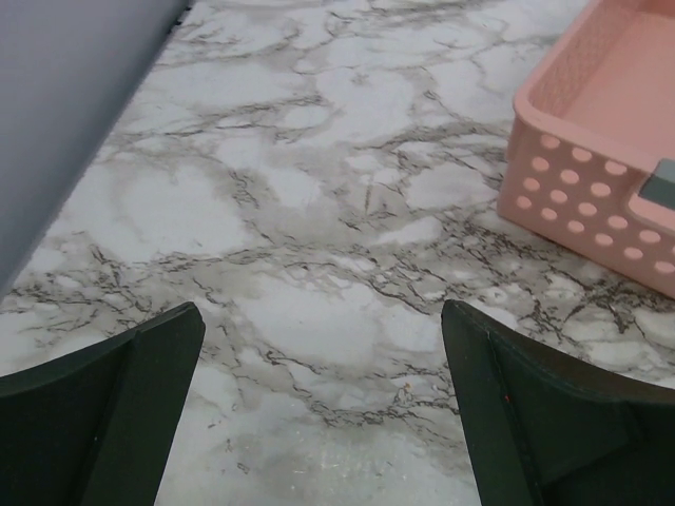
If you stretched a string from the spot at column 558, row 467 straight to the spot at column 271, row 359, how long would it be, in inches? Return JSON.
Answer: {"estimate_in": 6.4}
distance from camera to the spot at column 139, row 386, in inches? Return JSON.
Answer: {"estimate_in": 4.0}
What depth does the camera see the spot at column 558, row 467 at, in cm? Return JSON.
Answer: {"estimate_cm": 7.3}
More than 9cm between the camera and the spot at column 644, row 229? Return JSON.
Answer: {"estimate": true}
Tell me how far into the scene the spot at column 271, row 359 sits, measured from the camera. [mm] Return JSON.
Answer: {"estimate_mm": 217}
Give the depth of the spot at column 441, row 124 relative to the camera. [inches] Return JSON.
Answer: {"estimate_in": 11.9}
